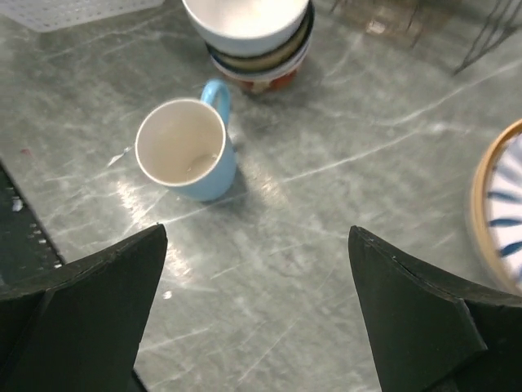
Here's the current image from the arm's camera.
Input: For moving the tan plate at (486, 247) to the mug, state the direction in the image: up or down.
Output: up
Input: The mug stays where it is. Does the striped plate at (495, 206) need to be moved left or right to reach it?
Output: left
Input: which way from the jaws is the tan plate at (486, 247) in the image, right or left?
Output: right
